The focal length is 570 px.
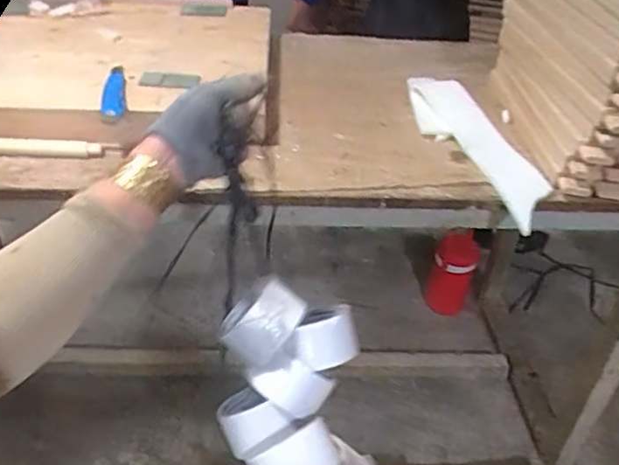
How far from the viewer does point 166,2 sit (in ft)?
4.155

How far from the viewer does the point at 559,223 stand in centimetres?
92.0

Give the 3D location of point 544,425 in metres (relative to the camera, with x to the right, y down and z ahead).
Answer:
(0.588, 0.483, 1.429)

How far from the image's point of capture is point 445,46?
130.1 centimetres

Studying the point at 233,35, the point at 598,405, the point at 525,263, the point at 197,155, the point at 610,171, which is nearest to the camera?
the point at 197,155

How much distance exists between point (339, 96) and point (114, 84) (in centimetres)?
44.7

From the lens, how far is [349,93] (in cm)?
117.1

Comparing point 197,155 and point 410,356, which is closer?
point 197,155

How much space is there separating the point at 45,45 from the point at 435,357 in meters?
1.231

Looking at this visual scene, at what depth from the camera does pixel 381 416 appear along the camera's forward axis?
148.7 centimetres

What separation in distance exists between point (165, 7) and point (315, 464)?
1.058m

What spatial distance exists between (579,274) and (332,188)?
1.559 m

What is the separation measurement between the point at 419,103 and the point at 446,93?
5.3 centimetres

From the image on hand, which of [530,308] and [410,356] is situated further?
[530,308]

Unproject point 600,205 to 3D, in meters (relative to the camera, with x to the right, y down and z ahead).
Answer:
(0.465, -0.043, 0.910)

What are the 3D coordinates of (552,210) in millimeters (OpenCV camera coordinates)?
(381, -35, 892)

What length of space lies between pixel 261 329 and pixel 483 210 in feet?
1.517

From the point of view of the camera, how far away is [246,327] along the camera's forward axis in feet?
1.834

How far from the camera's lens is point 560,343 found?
177.8 cm

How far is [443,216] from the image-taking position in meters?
0.878

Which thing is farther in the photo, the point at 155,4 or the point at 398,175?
the point at 155,4

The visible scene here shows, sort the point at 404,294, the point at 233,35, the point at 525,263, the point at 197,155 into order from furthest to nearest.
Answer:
1. the point at 525,263
2. the point at 404,294
3. the point at 233,35
4. the point at 197,155

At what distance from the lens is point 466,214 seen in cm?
87.1
